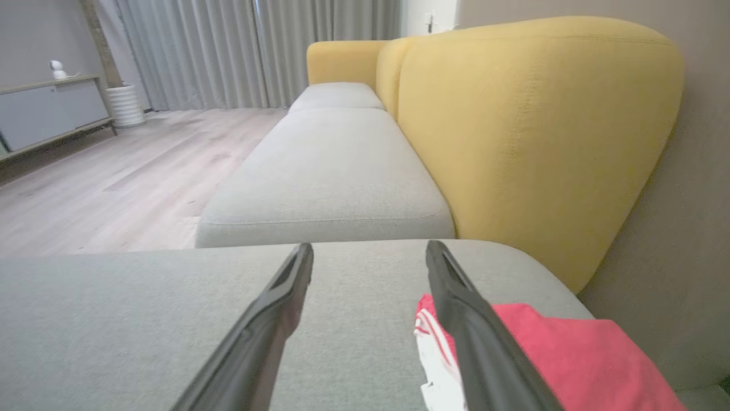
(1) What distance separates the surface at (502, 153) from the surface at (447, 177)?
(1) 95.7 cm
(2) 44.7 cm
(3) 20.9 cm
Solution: (3) 20.9 cm
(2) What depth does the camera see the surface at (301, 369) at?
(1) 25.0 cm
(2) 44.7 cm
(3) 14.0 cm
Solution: (1) 25.0 cm
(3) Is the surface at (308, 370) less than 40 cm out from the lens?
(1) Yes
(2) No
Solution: (1) Yes
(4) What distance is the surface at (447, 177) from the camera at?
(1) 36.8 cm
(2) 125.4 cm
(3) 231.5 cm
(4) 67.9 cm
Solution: (4) 67.9 cm
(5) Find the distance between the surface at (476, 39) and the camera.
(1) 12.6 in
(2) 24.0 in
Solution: (2) 24.0 in
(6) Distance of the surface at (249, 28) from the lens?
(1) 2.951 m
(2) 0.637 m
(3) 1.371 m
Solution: (1) 2.951 m
